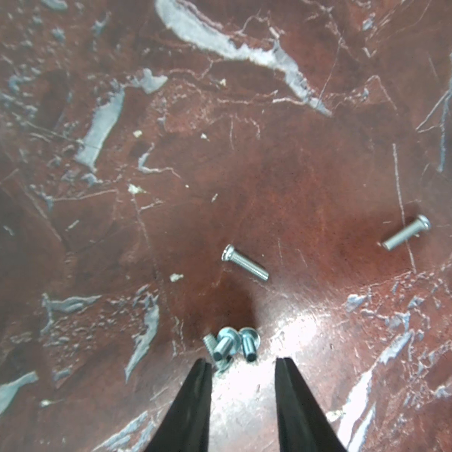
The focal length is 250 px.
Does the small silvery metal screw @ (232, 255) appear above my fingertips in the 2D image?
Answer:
yes
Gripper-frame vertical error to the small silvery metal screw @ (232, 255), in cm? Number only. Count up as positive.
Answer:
3
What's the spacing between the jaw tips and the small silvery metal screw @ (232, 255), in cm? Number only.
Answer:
4
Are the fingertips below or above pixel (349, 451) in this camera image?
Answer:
above
